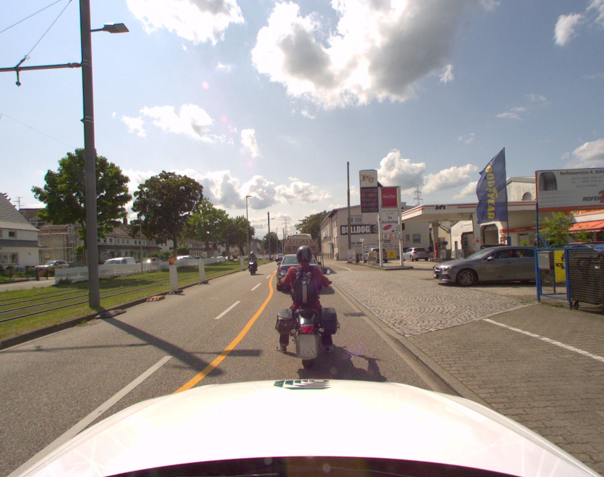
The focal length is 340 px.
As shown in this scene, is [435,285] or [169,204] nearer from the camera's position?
[435,285]

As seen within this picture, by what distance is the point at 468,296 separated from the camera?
9642mm

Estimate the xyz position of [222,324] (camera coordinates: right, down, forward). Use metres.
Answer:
(-1.75, 1.86, 7.31)

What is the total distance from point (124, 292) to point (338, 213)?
123 feet

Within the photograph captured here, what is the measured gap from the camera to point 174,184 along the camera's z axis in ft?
134

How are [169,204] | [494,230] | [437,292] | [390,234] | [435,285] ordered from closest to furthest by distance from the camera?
[437,292] → [435,285] → [390,234] → [169,204] → [494,230]

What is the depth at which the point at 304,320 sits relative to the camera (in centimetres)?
468

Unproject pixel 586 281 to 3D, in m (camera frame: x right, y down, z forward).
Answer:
(5.86, 0.88, 7.04)

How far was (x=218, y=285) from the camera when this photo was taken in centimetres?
1670

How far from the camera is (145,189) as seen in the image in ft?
138

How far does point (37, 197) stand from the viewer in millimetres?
22950

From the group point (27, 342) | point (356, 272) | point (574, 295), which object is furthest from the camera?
point (356, 272)

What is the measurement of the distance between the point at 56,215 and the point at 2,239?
2186cm

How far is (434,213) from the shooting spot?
29.1 m

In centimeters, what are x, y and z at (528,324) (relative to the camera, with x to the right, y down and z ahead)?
(409, 154, 611)

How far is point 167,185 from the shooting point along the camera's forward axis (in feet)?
127

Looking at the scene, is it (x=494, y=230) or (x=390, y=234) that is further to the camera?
(x=494, y=230)

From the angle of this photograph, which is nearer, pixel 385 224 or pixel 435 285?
pixel 435 285

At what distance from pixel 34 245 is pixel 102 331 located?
146ft

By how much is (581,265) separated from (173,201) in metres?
38.1

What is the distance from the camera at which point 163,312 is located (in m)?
9.42

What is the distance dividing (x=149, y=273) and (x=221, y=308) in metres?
24.9

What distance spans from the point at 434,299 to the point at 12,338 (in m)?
9.90
